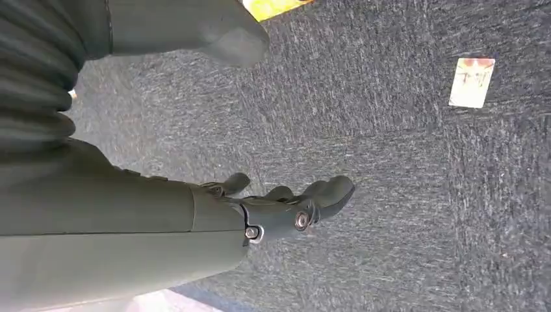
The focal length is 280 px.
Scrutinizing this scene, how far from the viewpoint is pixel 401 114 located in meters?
0.597

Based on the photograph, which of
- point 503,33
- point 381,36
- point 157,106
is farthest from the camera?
point 157,106

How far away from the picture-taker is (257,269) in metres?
1.099

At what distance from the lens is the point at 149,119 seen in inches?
44.33

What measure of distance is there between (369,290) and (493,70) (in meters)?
0.649

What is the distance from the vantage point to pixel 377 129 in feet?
2.087

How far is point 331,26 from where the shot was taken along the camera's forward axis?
609 millimetres

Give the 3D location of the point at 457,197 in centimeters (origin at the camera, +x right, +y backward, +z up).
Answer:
(39.0, -59.8, -8.6)

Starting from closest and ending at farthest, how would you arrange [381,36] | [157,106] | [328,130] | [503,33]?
[503,33] → [381,36] → [328,130] → [157,106]

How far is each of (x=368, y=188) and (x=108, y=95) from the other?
1.161 meters

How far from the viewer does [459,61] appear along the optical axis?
509 mm

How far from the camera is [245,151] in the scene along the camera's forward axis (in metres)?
0.895

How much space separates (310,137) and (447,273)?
1.540 feet

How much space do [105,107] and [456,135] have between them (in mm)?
1361

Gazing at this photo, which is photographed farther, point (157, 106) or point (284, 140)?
point (157, 106)

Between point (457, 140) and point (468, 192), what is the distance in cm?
11.8

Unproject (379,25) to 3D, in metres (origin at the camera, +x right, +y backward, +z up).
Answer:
(0.207, -0.556, 0.264)

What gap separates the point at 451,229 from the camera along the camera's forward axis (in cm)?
62.9

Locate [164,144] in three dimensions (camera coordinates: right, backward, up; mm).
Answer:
(-451, -1131, 54)

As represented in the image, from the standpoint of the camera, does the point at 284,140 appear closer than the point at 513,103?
No

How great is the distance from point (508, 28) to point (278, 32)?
1.469ft

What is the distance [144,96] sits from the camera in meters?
1.086
